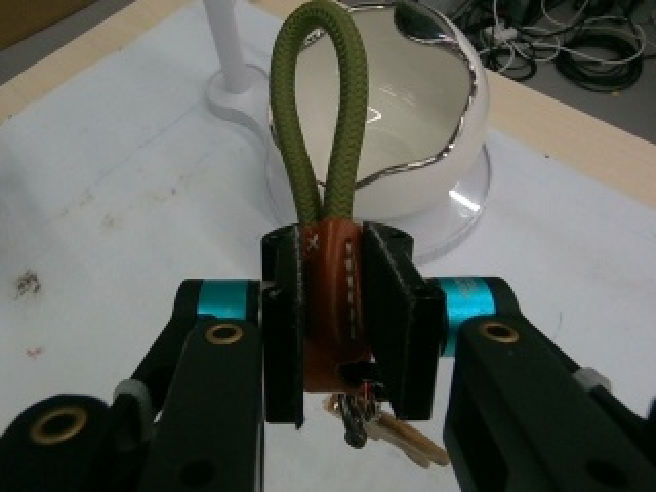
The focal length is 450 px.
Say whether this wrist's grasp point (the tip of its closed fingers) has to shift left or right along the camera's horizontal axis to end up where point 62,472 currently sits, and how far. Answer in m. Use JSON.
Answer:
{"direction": "left", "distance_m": 0.027}

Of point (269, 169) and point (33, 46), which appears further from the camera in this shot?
point (33, 46)

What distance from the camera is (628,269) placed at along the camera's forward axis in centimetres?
30.5

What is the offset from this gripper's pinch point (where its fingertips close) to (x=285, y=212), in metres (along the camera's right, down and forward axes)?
(-0.029, -0.031, 0.206)

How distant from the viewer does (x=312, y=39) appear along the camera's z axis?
11.56 inches

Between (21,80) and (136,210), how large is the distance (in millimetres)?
263

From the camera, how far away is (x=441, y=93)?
0.285 metres

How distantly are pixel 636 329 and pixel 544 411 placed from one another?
0.280 meters

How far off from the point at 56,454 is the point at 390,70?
0.308 metres

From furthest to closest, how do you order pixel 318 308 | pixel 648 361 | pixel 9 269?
pixel 9 269 > pixel 648 361 > pixel 318 308

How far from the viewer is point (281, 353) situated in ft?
0.255

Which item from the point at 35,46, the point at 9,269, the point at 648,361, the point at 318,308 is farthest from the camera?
the point at 35,46

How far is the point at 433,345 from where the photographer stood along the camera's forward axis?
7.9 cm

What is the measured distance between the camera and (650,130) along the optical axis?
1.229 metres

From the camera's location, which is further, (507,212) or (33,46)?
(33,46)

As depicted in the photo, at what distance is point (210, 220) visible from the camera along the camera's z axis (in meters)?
0.332

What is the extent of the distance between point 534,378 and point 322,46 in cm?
28.3

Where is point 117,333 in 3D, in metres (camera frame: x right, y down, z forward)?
(-0.142, 0.059, 0.289)

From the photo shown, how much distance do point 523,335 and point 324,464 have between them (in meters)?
0.211

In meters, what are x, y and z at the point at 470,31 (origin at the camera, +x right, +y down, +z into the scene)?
(0.432, -0.657, 1.403)

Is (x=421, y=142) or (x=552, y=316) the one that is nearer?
(x=552, y=316)

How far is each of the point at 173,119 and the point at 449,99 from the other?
0.240 meters

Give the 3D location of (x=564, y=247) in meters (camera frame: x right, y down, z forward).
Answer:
(0.158, 0.001, 0.314)

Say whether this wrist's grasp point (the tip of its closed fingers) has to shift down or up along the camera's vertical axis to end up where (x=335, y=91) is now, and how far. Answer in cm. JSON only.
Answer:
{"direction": "up", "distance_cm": 11.8}

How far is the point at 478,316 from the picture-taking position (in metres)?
0.076

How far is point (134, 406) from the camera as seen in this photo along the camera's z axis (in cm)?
6.0

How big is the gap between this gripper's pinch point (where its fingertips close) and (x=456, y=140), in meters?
0.157
